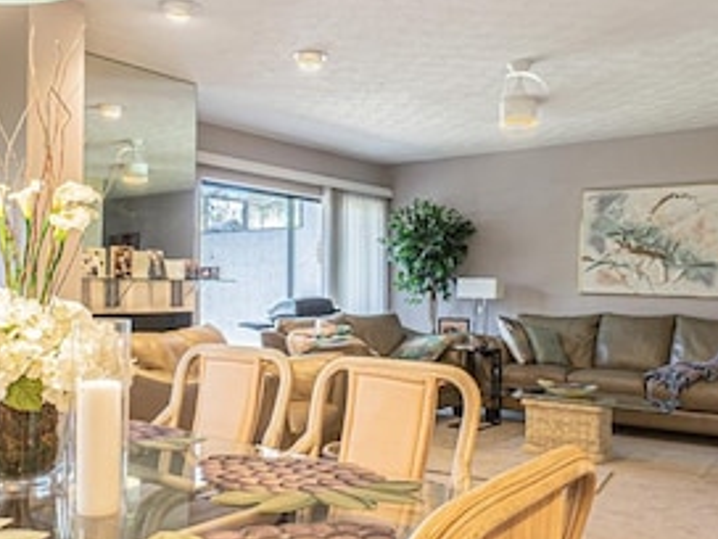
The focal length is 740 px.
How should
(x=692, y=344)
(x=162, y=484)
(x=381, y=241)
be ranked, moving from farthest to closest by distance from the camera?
(x=381, y=241) → (x=692, y=344) → (x=162, y=484)

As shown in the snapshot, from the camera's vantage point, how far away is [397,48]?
4216mm

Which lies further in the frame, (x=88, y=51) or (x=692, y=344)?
(x=692, y=344)

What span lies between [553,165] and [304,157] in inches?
93.3

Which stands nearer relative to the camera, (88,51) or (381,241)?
(88,51)

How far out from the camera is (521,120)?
173 inches

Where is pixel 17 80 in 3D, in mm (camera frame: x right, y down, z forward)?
(-1643, -904, 3509)

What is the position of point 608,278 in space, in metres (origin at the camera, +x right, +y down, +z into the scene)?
(2.25, 0.09, 6.72)

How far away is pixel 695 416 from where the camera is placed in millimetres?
5262

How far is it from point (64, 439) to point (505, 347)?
541 cm

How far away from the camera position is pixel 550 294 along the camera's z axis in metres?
7.09

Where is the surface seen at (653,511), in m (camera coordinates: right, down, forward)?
(1.49, 1.23, 3.76)

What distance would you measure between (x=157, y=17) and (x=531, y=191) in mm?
4446

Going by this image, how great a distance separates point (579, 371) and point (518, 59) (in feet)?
9.49

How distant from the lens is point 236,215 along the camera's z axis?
692 centimetres

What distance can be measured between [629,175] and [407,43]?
335 centimetres

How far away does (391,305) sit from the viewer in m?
8.12

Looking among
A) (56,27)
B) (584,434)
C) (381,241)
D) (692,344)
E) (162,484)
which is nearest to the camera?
(162,484)

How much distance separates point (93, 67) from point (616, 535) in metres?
3.68

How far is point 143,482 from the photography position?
1.60 metres

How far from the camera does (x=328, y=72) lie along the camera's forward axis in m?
4.71

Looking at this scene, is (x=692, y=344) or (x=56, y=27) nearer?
(x=56, y=27)

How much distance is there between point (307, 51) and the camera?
426 centimetres
